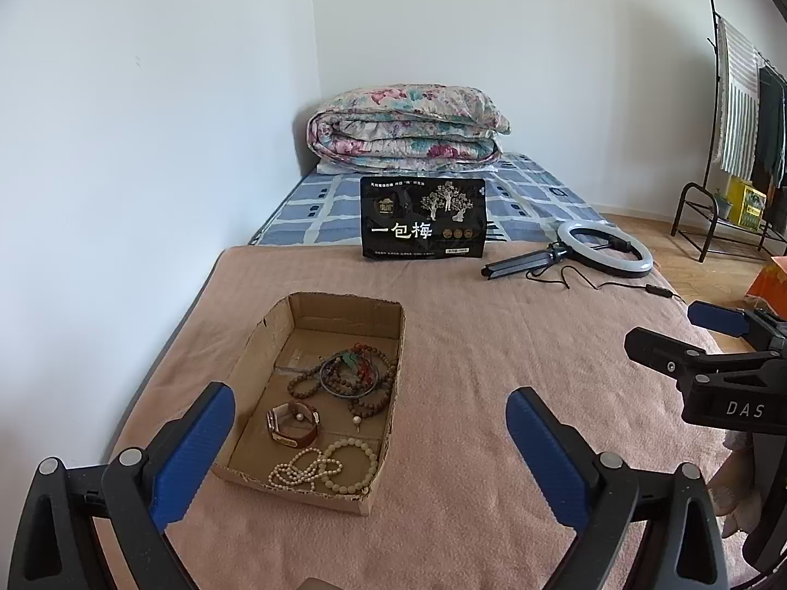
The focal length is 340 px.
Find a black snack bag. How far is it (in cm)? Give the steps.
Pixel: (409, 215)
Endpoints: (423, 177), (423, 257)
Apparent size = 257 - 177 = 80 px
Actual size ~ 14.6 cm
Distance from the camera = focal length * actual size / apparent size = 340 * 14.6 / 80 = 62.0 cm
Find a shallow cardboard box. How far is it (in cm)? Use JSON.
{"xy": [304, 328], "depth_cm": 47.2}
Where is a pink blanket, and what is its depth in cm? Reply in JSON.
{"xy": [461, 539], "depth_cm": 23.3}
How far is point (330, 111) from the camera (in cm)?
102.4
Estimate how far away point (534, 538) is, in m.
0.219
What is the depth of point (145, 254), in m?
0.430
